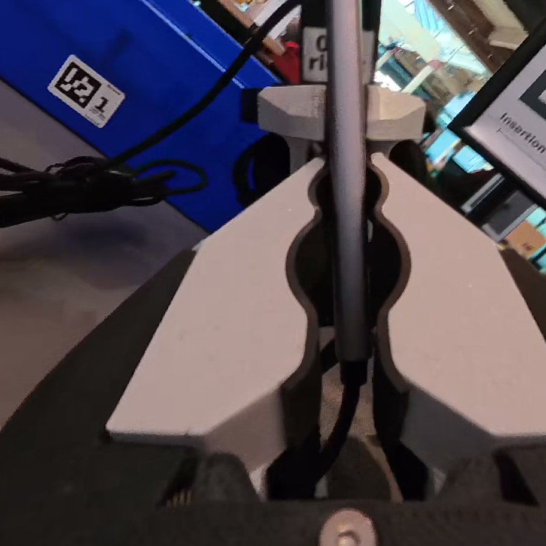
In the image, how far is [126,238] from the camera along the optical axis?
11.75 inches

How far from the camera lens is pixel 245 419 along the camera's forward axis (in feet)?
0.230

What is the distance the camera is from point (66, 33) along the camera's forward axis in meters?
0.308

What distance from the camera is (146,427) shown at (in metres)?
0.071

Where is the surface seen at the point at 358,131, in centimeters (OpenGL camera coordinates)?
(2.1, 3.5, -11.0)

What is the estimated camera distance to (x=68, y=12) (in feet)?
0.990

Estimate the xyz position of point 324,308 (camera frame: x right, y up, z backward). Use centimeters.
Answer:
(1.6, -0.9, -14.2)

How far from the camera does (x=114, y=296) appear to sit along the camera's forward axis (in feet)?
0.842

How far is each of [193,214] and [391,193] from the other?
0.895 feet

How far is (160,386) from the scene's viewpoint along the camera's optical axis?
75 millimetres

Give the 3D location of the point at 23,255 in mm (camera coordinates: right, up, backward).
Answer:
(-108, 11, -237)

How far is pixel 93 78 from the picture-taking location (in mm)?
322

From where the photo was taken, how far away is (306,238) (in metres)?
0.099

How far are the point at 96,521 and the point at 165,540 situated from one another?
1.1cm
